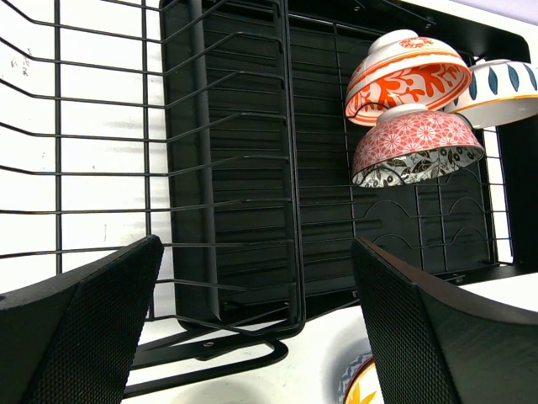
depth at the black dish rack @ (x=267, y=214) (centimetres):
33
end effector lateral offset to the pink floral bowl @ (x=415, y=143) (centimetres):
right by 12
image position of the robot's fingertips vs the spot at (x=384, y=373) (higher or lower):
higher
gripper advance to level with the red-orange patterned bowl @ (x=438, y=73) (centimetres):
23
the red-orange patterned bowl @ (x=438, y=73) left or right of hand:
right
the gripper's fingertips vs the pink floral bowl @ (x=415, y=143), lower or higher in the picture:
lower
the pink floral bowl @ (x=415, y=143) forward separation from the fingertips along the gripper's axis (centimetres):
12
